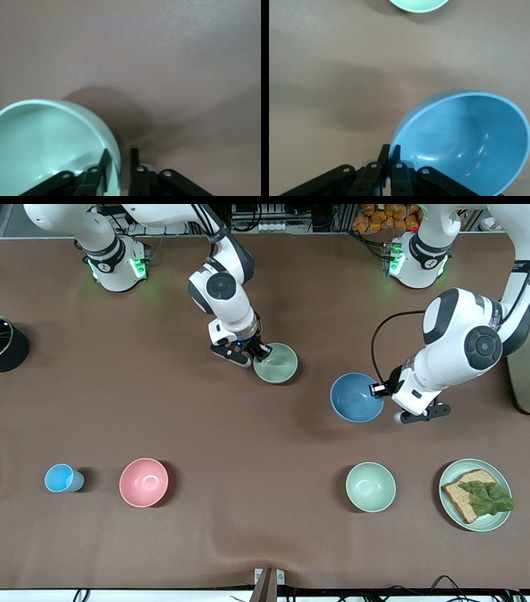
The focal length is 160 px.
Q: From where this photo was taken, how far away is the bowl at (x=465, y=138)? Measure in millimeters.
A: about 195 mm
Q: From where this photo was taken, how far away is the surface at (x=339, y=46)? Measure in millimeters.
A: about 279 mm
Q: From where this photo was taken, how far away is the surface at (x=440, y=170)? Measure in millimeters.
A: about 199 mm
